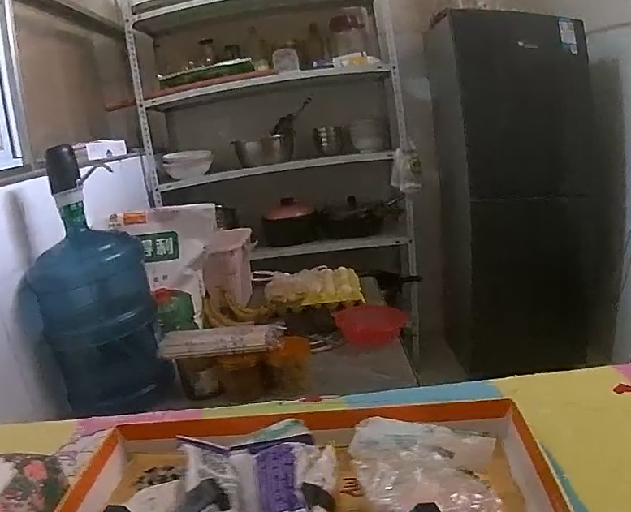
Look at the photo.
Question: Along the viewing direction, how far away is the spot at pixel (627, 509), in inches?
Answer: 9 in

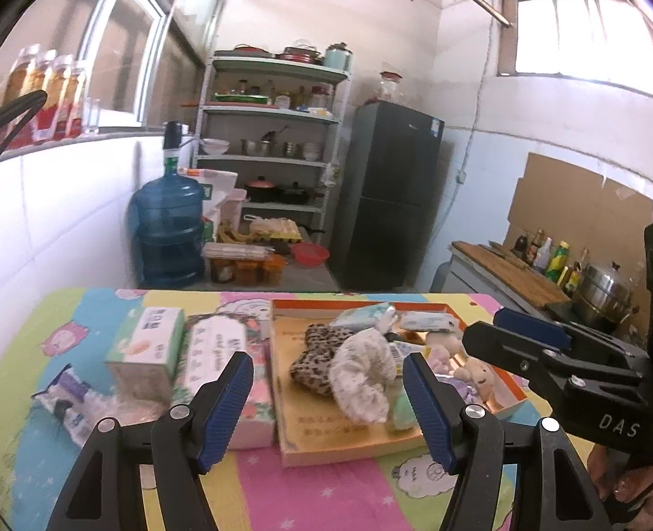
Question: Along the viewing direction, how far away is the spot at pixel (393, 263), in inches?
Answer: 87 in

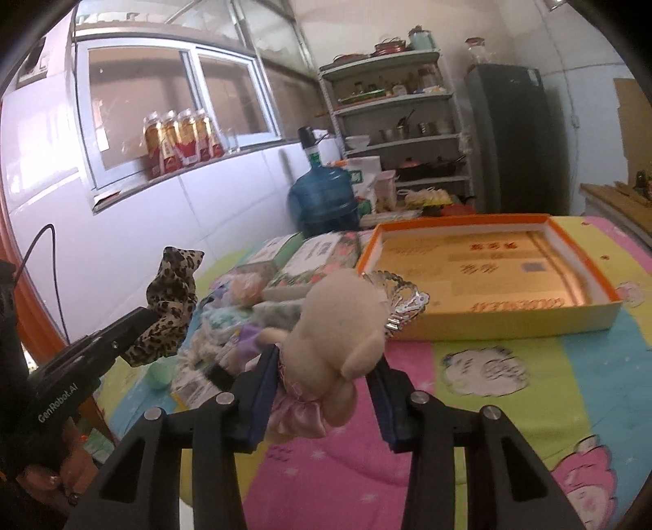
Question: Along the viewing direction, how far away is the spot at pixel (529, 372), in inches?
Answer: 5 in

